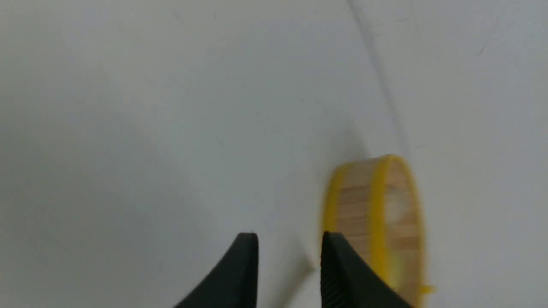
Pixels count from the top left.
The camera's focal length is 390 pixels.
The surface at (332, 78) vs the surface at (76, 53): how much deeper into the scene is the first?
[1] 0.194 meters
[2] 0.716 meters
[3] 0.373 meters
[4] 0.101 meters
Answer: 3
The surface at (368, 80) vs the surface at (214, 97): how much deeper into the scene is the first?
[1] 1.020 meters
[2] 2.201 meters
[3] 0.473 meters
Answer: 3
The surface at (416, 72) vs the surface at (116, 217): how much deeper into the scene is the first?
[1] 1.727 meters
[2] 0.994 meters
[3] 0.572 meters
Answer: 3
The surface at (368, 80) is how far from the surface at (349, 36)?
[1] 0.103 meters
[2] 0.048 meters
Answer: 1
